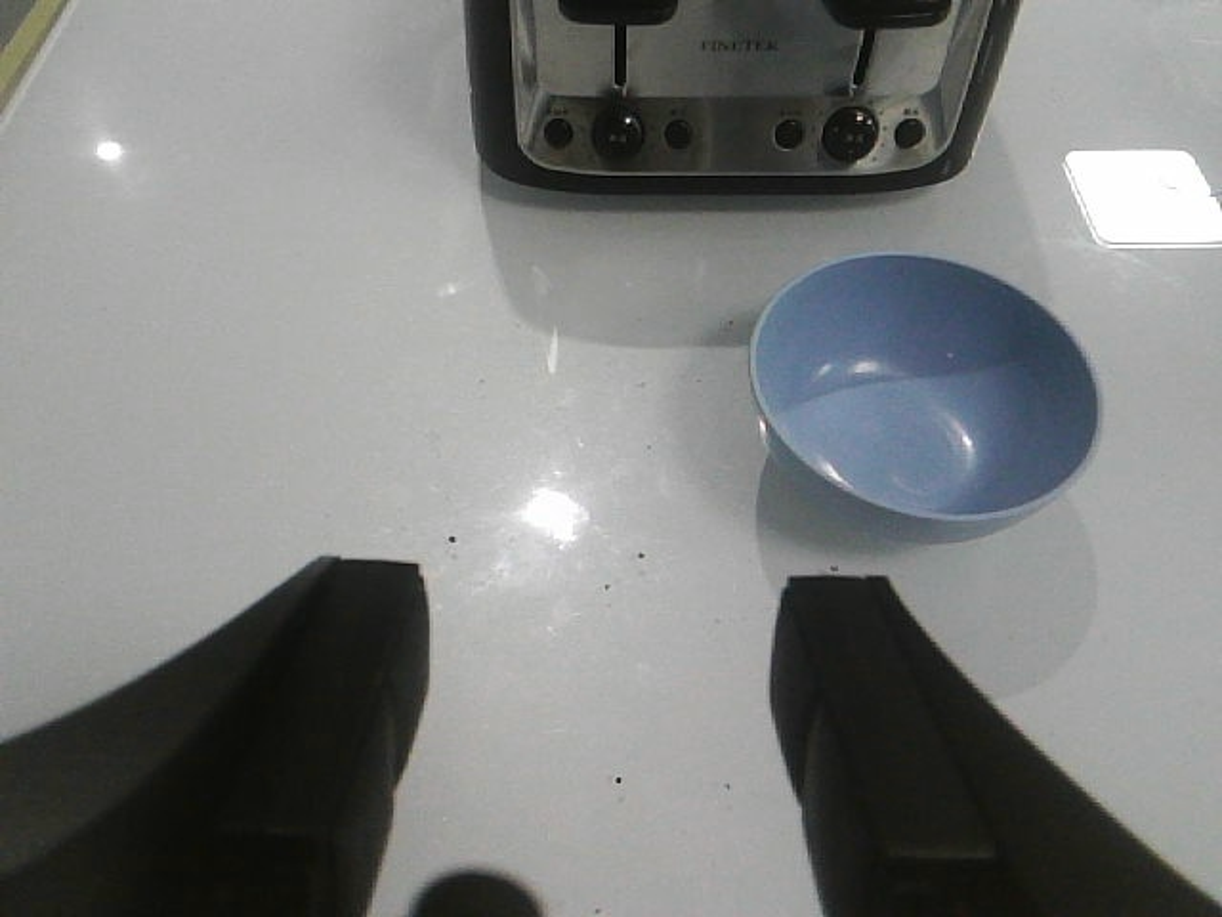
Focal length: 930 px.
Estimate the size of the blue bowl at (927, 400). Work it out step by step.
Real size ≈ 12.9 cm
Opposite edges: (757, 397), (1096, 397)
Apparent size = 1096 - 757 = 339 px
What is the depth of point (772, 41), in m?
0.44
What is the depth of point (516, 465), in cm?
40.7
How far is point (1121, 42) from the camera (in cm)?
60.2
